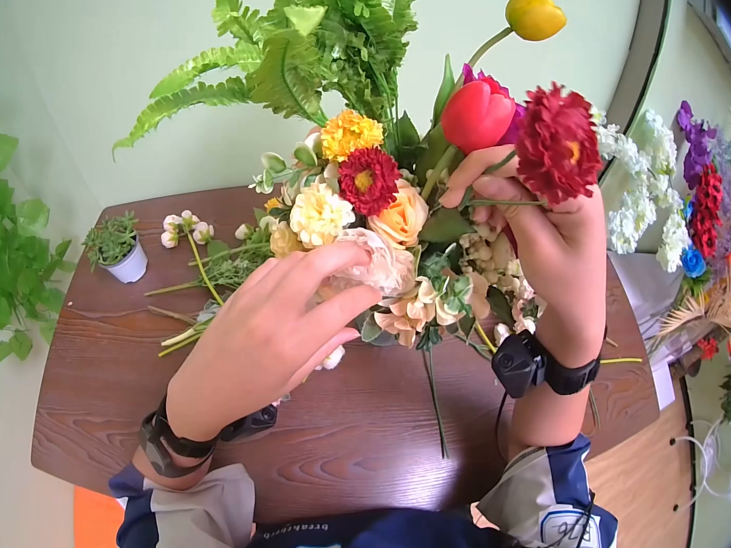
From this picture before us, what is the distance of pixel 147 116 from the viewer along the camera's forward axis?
5.85 inches

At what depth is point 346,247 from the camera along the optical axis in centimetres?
18.0

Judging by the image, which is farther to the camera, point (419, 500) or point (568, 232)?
point (419, 500)

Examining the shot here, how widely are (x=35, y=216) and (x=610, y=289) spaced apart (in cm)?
116.7

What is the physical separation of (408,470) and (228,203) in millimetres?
557

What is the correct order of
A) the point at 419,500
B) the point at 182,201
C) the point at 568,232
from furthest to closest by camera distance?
1. the point at 182,201
2. the point at 419,500
3. the point at 568,232

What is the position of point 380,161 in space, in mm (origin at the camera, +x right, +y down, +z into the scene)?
(11, -69, 191)

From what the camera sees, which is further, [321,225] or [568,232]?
[321,225]

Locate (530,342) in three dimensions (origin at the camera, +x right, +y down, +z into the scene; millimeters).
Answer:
(132, 51, 227)

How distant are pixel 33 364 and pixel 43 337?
22.9 centimetres

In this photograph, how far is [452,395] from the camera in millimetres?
409

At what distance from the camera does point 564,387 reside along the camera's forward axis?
20.2 cm

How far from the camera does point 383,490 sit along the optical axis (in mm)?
336

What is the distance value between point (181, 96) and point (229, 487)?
36.1 cm

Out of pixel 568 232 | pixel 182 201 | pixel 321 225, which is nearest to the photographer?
pixel 568 232

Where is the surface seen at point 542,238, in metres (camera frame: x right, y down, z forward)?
(0.093, -0.019, 0.150)

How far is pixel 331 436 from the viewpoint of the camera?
36.7cm

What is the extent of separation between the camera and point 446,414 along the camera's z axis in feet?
1.295

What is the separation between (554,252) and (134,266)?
1.859 ft

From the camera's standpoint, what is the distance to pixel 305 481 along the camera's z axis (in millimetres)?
331

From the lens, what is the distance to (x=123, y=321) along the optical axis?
41.8 cm

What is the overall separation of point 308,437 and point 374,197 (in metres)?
0.309
